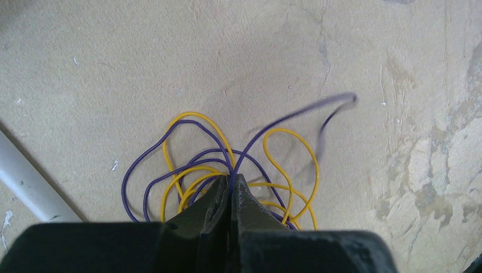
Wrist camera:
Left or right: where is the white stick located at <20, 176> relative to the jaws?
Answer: Hmm, left.
